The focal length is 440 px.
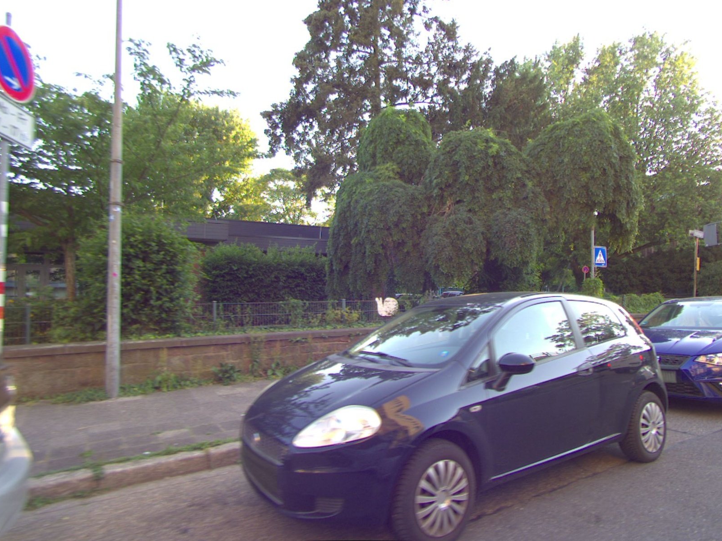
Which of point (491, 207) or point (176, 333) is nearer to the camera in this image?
point (176, 333)

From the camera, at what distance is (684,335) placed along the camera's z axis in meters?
5.78

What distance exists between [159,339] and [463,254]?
262 inches

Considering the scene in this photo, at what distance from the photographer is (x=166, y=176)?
9690mm

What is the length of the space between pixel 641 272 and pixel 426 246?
2681cm

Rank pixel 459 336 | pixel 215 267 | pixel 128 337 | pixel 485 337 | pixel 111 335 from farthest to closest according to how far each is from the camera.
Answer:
1. pixel 215 267
2. pixel 128 337
3. pixel 111 335
4. pixel 459 336
5. pixel 485 337

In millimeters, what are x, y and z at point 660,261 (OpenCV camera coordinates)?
(20562, -584, 30567)

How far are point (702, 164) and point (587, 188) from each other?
21162mm

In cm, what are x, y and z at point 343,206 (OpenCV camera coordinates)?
(-47, -166, 1200)

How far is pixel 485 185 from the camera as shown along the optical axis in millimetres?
10833

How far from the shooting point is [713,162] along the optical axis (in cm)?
2774

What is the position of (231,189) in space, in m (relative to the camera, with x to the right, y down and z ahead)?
(-13.79, -8.33, 47.46)

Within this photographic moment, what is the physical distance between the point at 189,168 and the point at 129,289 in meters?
4.49

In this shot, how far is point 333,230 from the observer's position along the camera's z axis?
12035 millimetres

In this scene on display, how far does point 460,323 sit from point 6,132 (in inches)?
177

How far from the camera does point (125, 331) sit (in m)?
6.66

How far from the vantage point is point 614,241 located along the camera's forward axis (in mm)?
11565

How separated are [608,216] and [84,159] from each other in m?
12.4

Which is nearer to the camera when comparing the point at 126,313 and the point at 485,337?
the point at 485,337

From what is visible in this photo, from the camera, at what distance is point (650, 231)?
111 ft

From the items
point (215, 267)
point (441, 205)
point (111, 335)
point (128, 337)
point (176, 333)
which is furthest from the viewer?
point (215, 267)

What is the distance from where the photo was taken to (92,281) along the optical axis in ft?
21.3

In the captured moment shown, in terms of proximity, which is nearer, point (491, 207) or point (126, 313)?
point (126, 313)
